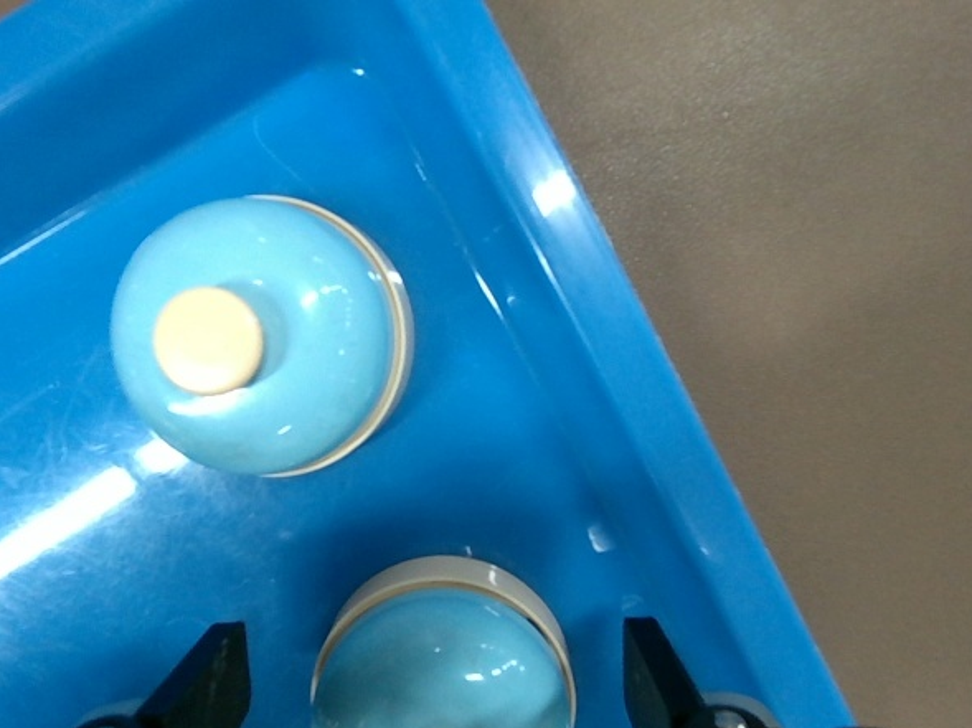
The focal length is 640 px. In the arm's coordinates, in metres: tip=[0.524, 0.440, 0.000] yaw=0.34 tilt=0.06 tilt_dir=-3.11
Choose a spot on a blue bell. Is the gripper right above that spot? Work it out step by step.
Blue bell: pixel (441, 694)
Where the gripper would land: (435, 631)
Error right in the image: about 0.006 m
Error up in the image: about 0.007 m (measured parallel to the ground, though from here the point appears below the landing spot)
Image right, in the arm's axes = (cos(yaw), sin(yaw)) = (cos(0.34), sin(0.34)) = (0.943, 0.333)
Image up, in the arm's axes = (-sin(yaw), cos(yaw)) = (-0.333, 0.943)
Move = error right * image right + error up * image up = 0.006 * (0.943, 0.333) + 0.007 * (-0.333, 0.943) = (0.003, 0.009) m
New position = tip + move = (0.524, 0.440) + (0.003, 0.009) = (0.527, 0.449) m
Length of the move = sqrt(0.003^2 + 0.009^2) = 0.009 m
Lined up (within 0.02 m)? 0.009 < 0.02, so yes
